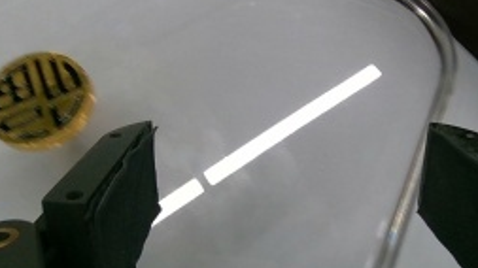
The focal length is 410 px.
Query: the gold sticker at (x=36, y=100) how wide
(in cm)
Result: 3.3 centimeters
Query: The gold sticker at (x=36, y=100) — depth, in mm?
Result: 131 millimeters
